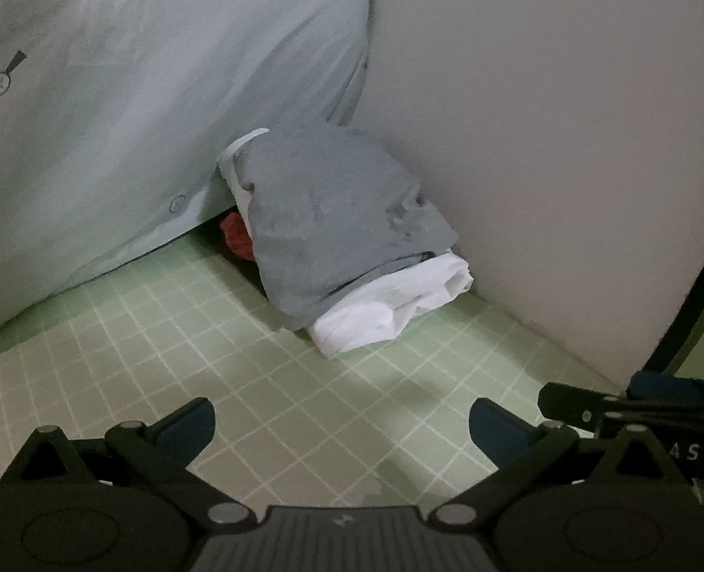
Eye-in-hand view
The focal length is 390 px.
Find the depth of point (370, 430). Measure in centimetres. Reply in plain English.
The camera depth at point (370, 430) is 33.3cm.

What depth would a depth sensor at the camera report for point (267, 18) in centimetres? Reply in plain English.
Point (267, 18) has a depth from the camera of 38.1cm.

Point (602, 277) is how far from the camera in centimetres? Reply in plain English.
Point (602, 277) appears at a camera distance of 40.3cm.

Can you tell how far point (297, 177) is from the camera in centimetres? Reply in plain English.
The camera is separated from point (297, 177) by 47.0cm.

